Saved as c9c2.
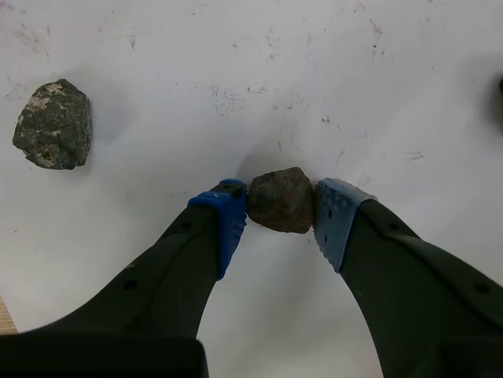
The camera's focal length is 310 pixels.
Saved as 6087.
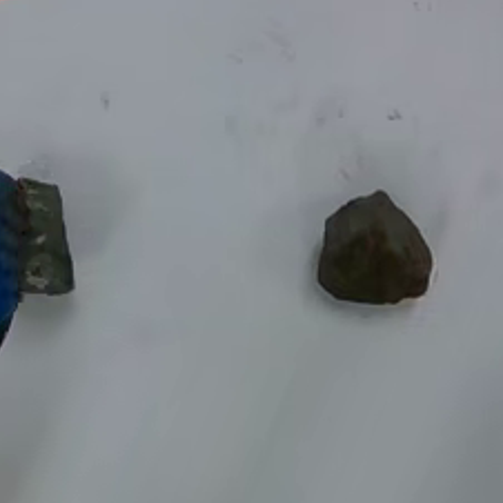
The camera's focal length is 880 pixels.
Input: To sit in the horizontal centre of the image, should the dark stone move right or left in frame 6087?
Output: left
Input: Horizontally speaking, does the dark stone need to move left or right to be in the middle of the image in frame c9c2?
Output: right
